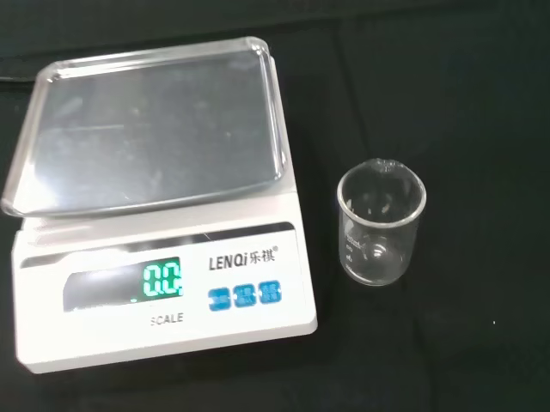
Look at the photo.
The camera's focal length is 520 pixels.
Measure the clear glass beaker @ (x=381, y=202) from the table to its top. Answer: It's 3.0 inches tall.
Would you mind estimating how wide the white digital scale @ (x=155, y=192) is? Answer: Something like 7.1 inches.
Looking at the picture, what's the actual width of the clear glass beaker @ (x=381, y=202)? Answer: About 1.8 inches, judging by the image.
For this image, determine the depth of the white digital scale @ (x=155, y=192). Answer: It's about 13.5 inches away.
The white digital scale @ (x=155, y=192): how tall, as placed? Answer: Its top is 2.8 inches up.
